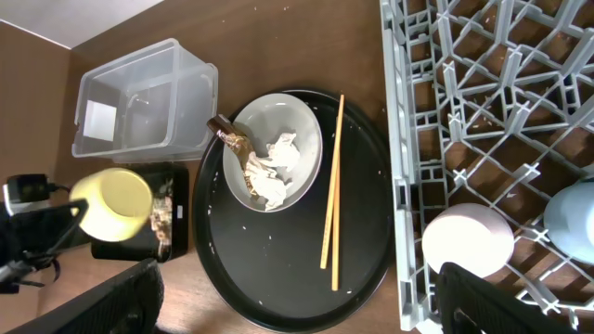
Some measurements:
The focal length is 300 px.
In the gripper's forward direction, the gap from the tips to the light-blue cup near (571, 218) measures 13.2 centimetres.
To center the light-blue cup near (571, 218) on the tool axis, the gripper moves 22.3 centimetres right and 6.7 centimetres down.
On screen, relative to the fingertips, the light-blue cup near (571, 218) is higher.
